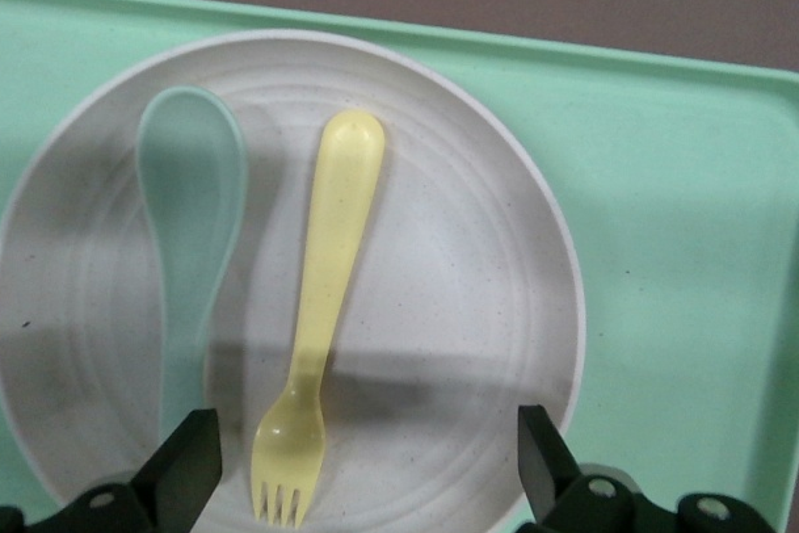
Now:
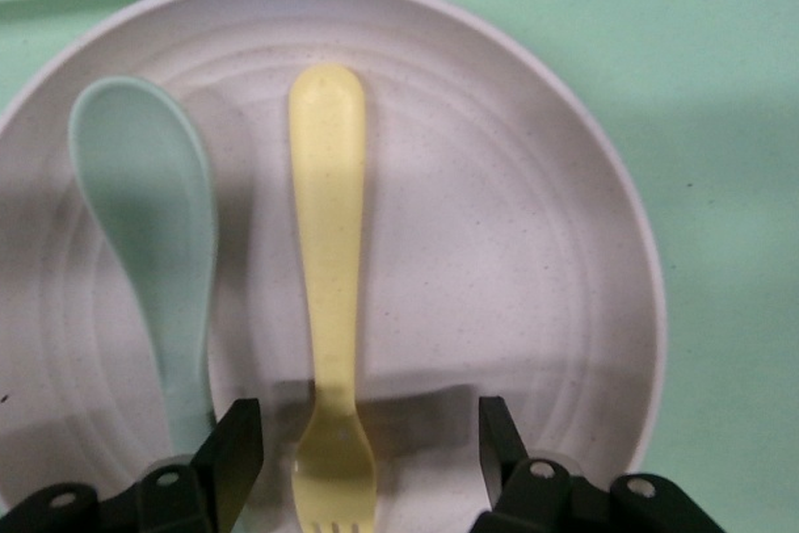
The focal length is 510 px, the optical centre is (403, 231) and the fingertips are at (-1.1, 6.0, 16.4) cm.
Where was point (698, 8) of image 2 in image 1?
[663, 135]
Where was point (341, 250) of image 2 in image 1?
[338, 263]
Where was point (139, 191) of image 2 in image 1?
[183, 179]
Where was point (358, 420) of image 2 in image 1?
[319, 407]
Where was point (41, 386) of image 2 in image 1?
[57, 320]
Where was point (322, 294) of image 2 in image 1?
[313, 295]
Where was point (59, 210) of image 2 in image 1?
[109, 177]
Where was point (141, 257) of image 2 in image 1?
[171, 233]
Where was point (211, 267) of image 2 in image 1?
[228, 254]
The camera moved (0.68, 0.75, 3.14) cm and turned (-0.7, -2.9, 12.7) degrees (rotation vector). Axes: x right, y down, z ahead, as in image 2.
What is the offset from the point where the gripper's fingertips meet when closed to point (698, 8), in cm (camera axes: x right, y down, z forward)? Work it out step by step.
In image 1: (663, 135)
Lens distortion: small
Without the rotation = (663, 135) rotated by (0.7, 2.9, -12.7) degrees = (668, 67)
Shift in y = 67 - 8 = 59 px
Pixels from centre = 67 - 231 = -164 px
Depth = (focal length * move down - pixels from centre * move ahead) / shift = (510 * 0.75 - (-164) * 3.14) / 59 = (382.5 - (-514.96)) / 59 = 897.46 / 59 = 15.2 cm
Right of the camera: about 8.9 cm
Down from the camera: about -6.8 cm
Offset = (right, down, depth) - fingertips = (8.9, -6.8, 15.2) - (-1.1, 6.0, 16.4) = (10.0, -12.8, -1.2) cm
Between the fingers? no
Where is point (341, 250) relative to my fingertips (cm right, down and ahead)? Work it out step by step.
In image 1: (338, 263)
Lens distortion: small
Without the rotation = (338, 263) rotated by (0.7, 2.9, -12.7) degrees = (372, 267)
Shift in x = 372 - 341 = 31 px
Pixels from centre = 372 - 403 = -31 px
Depth = (focal length * move right - pixels from centre * move ahead) / shift = (510 * 0.68 - (-31) * 3.14) / 31 = (346.8 - (-97.34)) / 31 = 444.14 / 31 = 14.3 cm
Right of the camera = (x - centre x) * depth / focal length = (341 - 403) * 14.3 / 510 = -1.7 cm
Down from the camera = (y - centre y) * depth / focal length = (250 - 231) * 14.3 / 510 = 0.5 cm
Offset = (right, down, depth) - fingertips = (-1.7, 0.5, 14.3) - (-1.1, 6.0, 16.4) = (-0.6, -5.5, -2.1) cm
Between the fingers? no
